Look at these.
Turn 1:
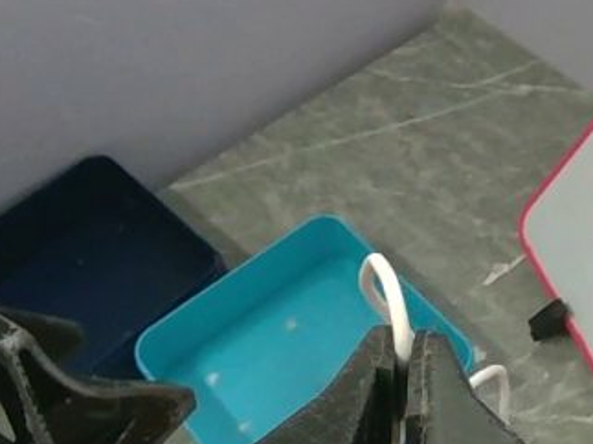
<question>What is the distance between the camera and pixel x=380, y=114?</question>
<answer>Approximately 0.771 meters.</answer>
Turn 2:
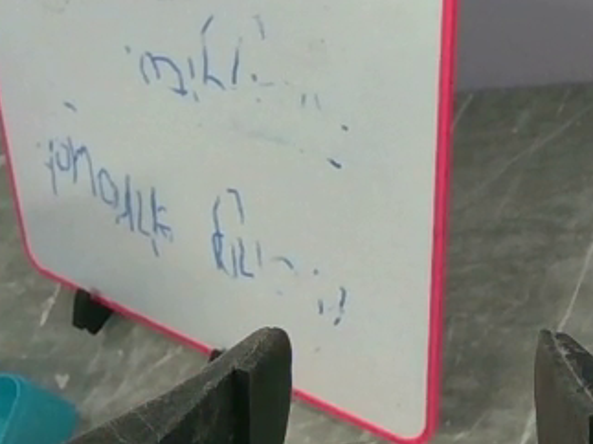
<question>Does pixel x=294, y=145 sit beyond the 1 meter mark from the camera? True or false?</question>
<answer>False.</answer>
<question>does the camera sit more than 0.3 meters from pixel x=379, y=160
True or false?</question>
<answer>True.</answer>
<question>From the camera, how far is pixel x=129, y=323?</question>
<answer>Roughly 0.677 meters.</answer>
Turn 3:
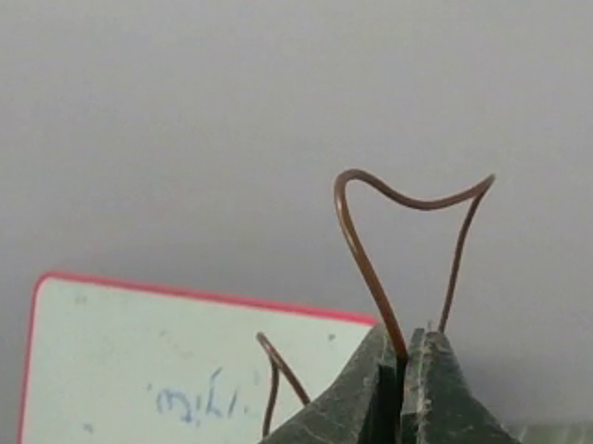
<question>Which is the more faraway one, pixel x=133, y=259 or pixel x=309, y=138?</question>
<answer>Pixel x=133, y=259 is more distant.</answer>
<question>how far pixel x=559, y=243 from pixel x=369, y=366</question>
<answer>Approximately 0.618 meters.</answer>
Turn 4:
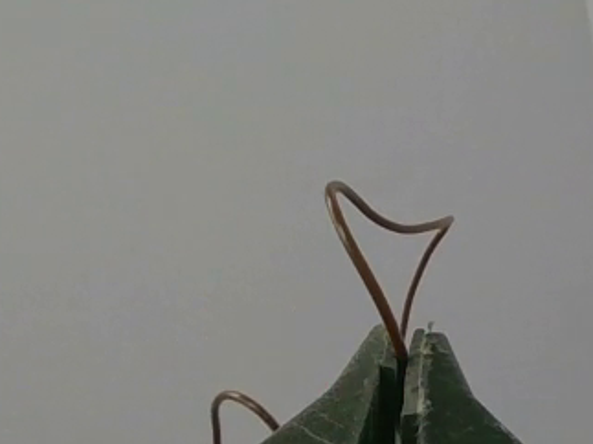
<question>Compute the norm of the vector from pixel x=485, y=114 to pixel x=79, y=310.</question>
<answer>That's roughly 0.403 meters.</answer>
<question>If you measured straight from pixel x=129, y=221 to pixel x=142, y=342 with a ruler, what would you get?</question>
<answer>Roughly 0.107 meters in a straight line.</answer>
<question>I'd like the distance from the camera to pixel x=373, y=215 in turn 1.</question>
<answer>0.695 meters or so.</answer>
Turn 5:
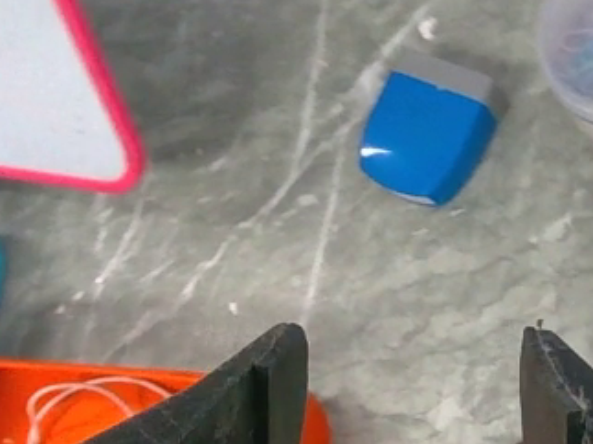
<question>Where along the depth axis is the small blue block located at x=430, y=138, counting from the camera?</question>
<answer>The depth is 0.291 meters.</answer>
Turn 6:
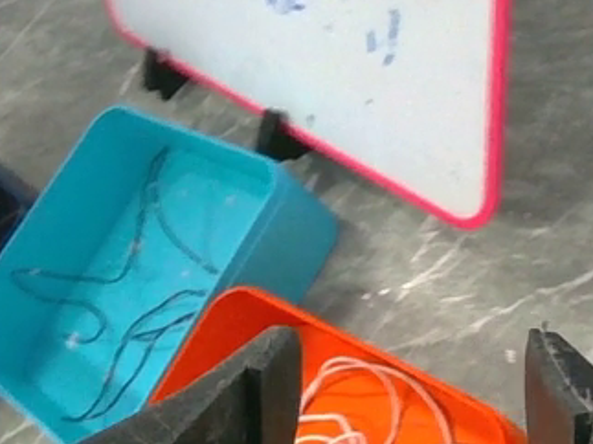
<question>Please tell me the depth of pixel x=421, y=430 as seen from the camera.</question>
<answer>0.373 meters, roughly.</answer>
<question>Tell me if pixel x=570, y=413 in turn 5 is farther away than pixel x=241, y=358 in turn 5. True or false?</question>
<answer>False.</answer>
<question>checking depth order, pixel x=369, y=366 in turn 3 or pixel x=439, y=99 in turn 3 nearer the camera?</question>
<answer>pixel x=369, y=366 in turn 3</answer>
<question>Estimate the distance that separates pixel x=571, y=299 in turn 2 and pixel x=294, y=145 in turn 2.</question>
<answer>Just about 0.216 meters.</answer>
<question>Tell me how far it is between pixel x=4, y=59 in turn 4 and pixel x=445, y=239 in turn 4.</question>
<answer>0.405 meters</answer>
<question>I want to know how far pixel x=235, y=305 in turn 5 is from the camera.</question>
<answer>The camera is 0.341 meters from pixel x=235, y=305 in turn 5.</answer>
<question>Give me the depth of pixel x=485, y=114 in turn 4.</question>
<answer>Close to 0.740 meters.</answer>
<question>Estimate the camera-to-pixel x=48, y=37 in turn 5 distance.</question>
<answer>About 0.300 meters.</answer>
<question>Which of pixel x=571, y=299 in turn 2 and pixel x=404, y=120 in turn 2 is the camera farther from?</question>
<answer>Pixel x=571, y=299 in turn 2 is the farther one.</answer>
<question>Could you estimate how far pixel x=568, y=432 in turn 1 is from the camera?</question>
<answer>Around 0.538 meters.</answer>
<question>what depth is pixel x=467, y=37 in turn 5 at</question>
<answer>0.318 meters or so.</answer>
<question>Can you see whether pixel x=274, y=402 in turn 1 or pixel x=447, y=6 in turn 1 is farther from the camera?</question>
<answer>The more distant is pixel x=447, y=6 in turn 1.</answer>
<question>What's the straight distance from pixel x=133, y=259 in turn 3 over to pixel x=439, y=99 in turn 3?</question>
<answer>About 0.361 meters apart.</answer>
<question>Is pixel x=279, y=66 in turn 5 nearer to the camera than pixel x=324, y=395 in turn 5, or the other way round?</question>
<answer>It's pixel x=324, y=395 in turn 5.</answer>
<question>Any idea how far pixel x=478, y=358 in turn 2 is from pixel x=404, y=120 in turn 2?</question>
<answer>Estimated: 0.202 meters.</answer>
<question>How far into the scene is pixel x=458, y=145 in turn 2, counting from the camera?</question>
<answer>About 0.632 meters from the camera.</answer>
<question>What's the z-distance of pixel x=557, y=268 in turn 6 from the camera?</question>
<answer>0.373 meters or so.</answer>
